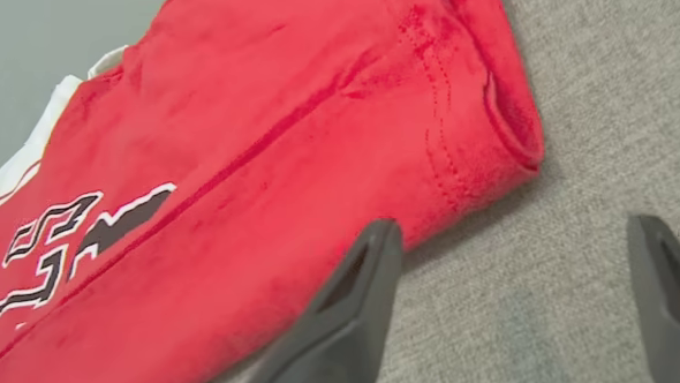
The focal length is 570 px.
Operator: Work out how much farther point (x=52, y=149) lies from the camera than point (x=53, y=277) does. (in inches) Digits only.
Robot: 2.7
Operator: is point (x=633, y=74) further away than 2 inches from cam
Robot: yes
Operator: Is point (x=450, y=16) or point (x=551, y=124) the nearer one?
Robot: point (x=551, y=124)
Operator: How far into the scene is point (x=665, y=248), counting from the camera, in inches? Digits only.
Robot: 3.2
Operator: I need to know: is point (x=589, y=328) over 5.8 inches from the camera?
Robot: no
